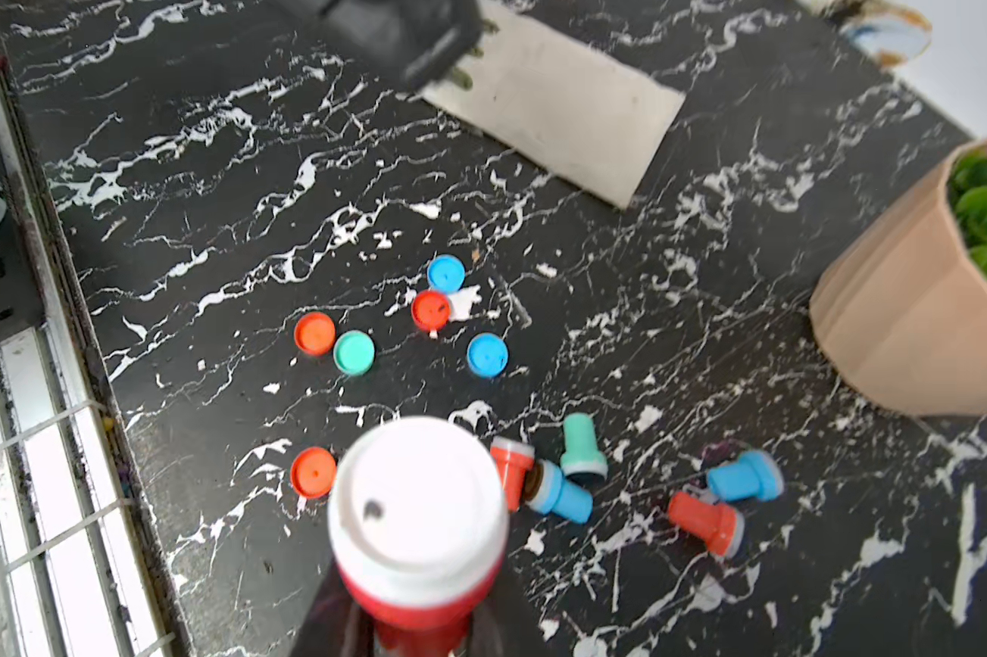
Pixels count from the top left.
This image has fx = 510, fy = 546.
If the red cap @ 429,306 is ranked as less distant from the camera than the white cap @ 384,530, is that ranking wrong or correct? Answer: Wrong.
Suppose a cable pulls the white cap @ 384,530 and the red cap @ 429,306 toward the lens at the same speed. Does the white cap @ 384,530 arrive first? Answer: Yes.
